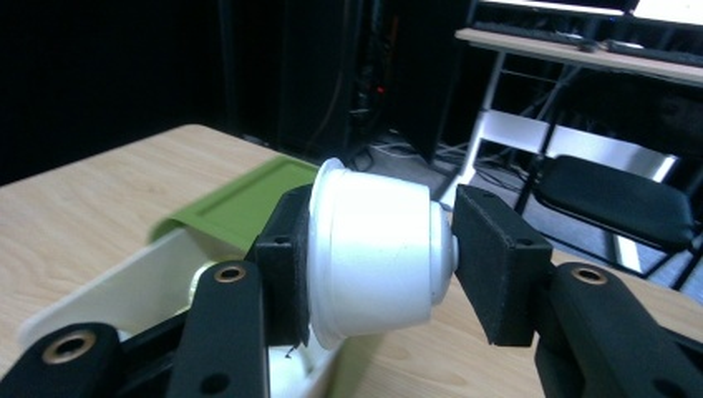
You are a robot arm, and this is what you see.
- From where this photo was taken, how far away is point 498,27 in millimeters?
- 1467 millimetres.
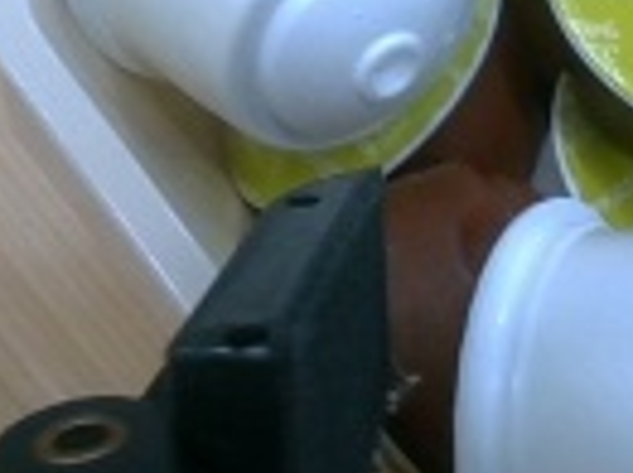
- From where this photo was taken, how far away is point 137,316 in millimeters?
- 178 millimetres.
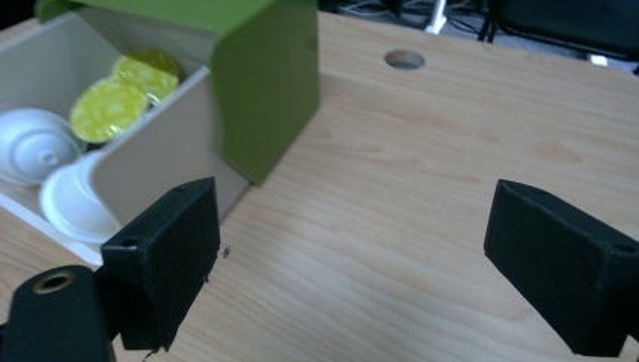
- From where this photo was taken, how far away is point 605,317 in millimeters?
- 62 millimetres.
